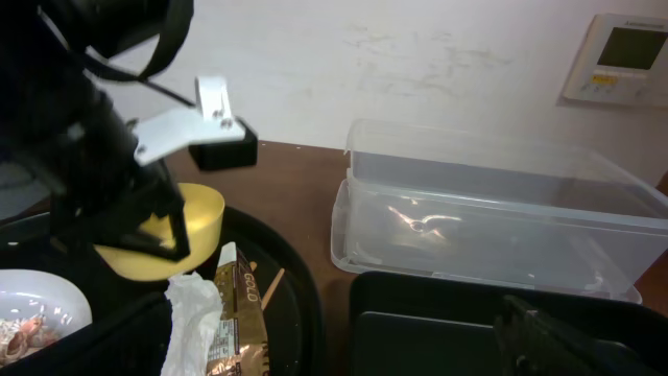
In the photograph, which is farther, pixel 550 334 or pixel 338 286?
pixel 338 286

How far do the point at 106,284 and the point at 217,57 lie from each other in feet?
1.327

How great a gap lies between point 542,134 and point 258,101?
19.62 inches

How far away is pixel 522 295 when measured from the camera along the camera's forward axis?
0.933ft

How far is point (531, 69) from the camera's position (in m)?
0.533

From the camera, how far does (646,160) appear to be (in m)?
0.587

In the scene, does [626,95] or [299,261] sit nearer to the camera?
[299,261]

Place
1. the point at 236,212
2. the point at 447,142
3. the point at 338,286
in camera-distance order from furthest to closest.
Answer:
the point at 447,142 → the point at 236,212 → the point at 338,286

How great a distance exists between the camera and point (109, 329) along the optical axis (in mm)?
70

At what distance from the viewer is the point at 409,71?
1.810ft

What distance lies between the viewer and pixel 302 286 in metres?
0.310

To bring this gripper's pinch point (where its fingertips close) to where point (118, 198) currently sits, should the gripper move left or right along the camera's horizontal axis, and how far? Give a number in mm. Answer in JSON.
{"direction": "left", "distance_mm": 128}

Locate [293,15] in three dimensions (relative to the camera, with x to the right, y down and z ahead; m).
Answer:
(-0.058, -0.268, 0.527)

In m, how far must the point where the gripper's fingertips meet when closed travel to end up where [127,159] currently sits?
0.178

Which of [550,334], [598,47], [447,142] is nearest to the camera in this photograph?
[550,334]

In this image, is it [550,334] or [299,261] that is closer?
[550,334]

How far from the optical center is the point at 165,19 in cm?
18.8

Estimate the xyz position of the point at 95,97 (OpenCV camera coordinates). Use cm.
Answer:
(-13.5, -5.1, 19.2)

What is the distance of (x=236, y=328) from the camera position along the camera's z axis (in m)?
0.235

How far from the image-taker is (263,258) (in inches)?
13.77

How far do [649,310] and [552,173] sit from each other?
23.8cm

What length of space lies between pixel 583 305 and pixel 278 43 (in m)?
0.522

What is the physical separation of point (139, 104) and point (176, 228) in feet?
1.564

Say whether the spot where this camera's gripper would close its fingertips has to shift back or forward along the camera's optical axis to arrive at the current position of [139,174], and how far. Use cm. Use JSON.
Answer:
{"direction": "forward", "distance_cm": 11.7}

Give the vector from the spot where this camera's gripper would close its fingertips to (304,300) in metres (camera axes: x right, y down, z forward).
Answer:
(-0.024, 0.066, 0.206)

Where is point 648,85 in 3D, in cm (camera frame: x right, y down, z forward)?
(49.4, -15.8, 52.2)

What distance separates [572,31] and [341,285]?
0.510m
